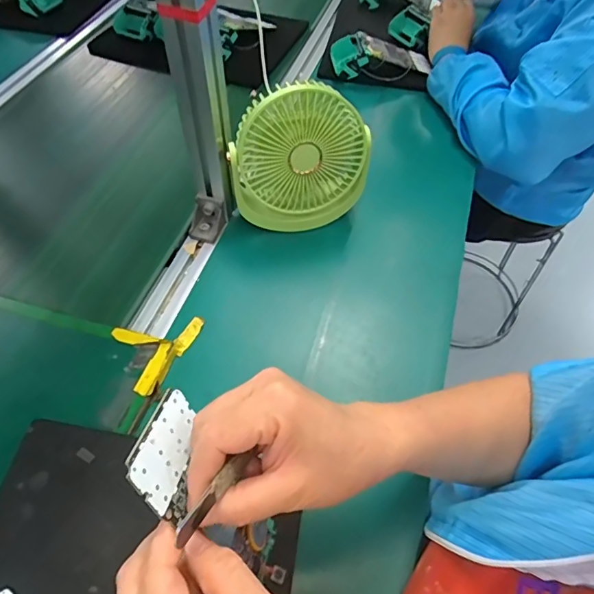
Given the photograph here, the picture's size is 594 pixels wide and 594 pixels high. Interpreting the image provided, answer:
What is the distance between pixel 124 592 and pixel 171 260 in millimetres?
415

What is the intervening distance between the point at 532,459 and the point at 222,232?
42.3cm

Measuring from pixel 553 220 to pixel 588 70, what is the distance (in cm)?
41.3

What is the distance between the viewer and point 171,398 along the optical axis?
27.8 cm

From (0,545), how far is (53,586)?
0.06 metres

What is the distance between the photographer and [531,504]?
0.950 ft

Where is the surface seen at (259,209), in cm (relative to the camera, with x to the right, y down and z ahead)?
(-4.6, -10.7, 58.5)

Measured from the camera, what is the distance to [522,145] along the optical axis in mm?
636

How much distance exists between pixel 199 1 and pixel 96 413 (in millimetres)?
381

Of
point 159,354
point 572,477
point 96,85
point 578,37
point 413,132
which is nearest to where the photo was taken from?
point 572,477

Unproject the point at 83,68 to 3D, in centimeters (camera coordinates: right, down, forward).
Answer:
(-39.5, -42.2, 88.1)

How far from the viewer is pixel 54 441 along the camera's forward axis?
41.5 cm

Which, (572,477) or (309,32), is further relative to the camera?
(309,32)

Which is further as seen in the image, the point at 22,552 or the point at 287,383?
the point at 22,552

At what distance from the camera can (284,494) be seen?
0.838 ft

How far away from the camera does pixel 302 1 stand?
111.4 centimetres

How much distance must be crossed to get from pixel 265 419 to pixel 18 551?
264mm

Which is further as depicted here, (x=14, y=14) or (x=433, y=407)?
(x=14, y=14)

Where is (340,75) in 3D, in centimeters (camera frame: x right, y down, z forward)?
(7.4, -37.6, 80.8)

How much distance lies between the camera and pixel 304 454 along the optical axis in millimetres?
257

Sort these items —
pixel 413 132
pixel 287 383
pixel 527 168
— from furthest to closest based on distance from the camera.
pixel 413 132 > pixel 527 168 > pixel 287 383

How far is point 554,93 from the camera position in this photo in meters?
0.61

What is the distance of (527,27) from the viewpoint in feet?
2.35
